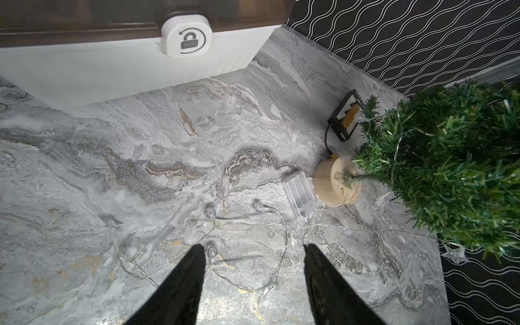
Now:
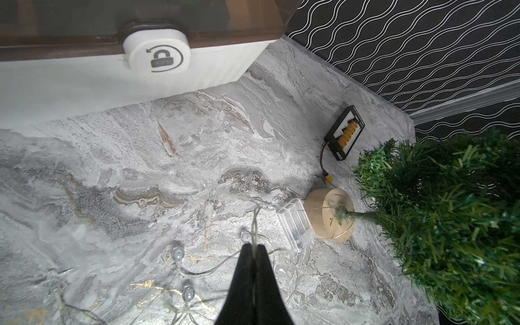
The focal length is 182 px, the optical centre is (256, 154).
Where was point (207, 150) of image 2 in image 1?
[222, 130]
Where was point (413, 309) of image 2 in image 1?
[420, 282]
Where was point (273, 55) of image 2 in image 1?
[277, 44]
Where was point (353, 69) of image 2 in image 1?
[354, 56]
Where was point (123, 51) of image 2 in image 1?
[161, 35]
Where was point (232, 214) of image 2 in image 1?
[246, 186]
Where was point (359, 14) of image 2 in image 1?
[357, 2]
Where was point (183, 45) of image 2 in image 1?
[207, 28]
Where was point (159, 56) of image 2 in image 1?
[188, 38]
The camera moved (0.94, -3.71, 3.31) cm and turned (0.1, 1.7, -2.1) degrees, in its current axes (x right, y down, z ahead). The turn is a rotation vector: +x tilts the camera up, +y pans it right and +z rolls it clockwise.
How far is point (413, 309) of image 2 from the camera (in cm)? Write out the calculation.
Match in image 1: (420, 282)
Lens distortion: small, but non-square pixels can throw off triangulation
Estimated depth ≈ 49.0 cm
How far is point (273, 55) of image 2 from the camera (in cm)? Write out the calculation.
Match in image 1: (277, 44)
Lens distortion: small, but non-square pixels can throw off triangulation
Estimated depth ≈ 40.7 cm
